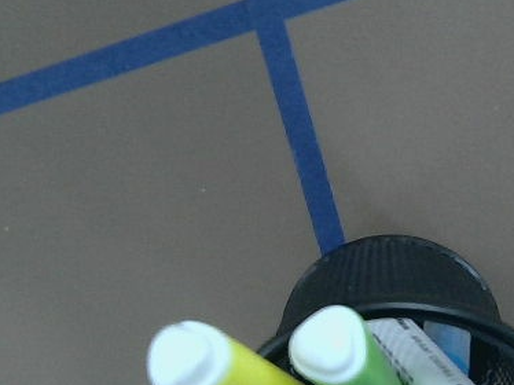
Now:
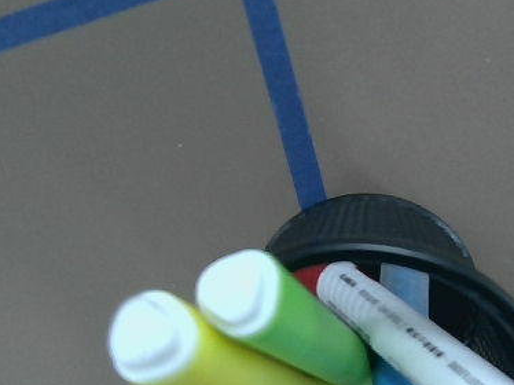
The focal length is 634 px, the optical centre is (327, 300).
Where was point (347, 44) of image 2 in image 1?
[363, 94]
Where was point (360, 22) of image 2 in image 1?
[376, 73]
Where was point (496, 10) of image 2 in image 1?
[505, 60]
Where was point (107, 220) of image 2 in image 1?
[134, 262]
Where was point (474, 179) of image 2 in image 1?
[486, 218]
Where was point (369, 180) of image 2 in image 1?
[385, 221]
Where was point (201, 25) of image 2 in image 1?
[223, 78]
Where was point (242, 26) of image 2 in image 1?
[263, 78]
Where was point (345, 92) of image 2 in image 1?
[362, 139]
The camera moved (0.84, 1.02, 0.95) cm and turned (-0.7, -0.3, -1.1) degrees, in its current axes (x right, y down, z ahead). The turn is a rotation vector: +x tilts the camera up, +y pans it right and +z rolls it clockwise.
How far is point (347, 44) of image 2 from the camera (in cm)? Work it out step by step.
Match in image 1: (363, 94)
Lens distortion: small
With the camera's turn undone = (363, 94) rotated by (0.7, 0.3, 1.1) degrees = (371, 86)
Disparity in y = 86 - 44 = 42 px
Pixels from centre = 86 - 300 = -214 px
Depth = (focal length × move down - pixels from centre × move ahead) / disparity = (634 × 1.02 - (-214) × 0.95) / 42 = (646.68 - (-203.3)) / 42 = 849.98 / 42 = 20.2 cm
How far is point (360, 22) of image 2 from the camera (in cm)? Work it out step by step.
Match in image 1: (376, 73)
Lens distortion: small
With the camera's turn undone = (376, 73) rotated by (0.7, 0.3, 1.1) degrees = (384, 65)
Disparity in y = 65 - 22 = 43 px
Pixels from centre = 65 - 300 = -235 px
Depth = (focal length × move down - pixels from centre × move ahead) / disparity = (634 × 1.02 - (-235) × 0.95) / 43 = (646.68 - (-223.25)) / 43 = 869.93 / 43 = 20.2 cm
